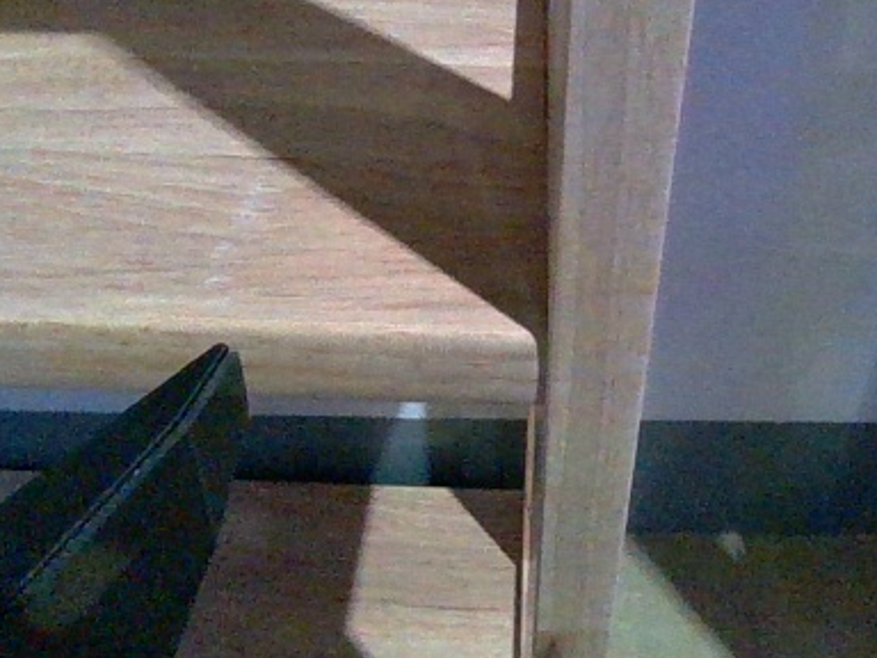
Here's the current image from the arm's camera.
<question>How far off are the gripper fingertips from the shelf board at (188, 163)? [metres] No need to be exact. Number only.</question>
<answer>0.16</answer>
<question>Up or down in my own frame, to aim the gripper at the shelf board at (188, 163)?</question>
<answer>down</answer>
